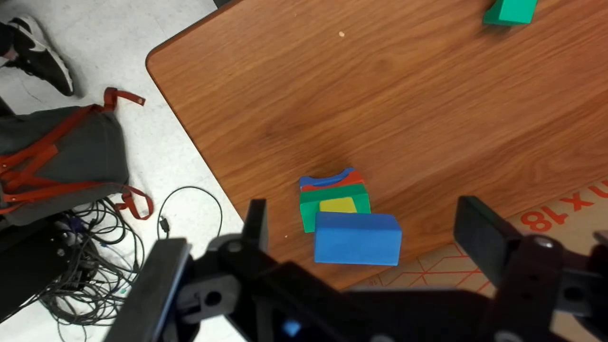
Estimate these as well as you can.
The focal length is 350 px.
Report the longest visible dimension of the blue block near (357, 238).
0.060 m
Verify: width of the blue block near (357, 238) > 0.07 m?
no
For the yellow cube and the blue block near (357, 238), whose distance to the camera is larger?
the yellow cube
